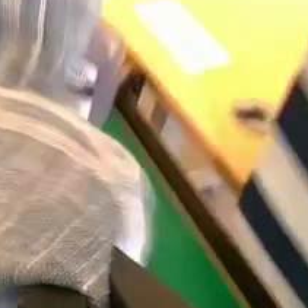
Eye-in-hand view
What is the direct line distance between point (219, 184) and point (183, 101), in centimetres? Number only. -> 13.6
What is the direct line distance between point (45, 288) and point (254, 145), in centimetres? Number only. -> 62.2
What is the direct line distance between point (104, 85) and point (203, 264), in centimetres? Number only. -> 24.6
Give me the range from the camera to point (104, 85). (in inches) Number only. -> 23.5
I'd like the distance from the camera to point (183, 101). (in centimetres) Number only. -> 71.3
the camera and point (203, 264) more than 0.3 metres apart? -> yes
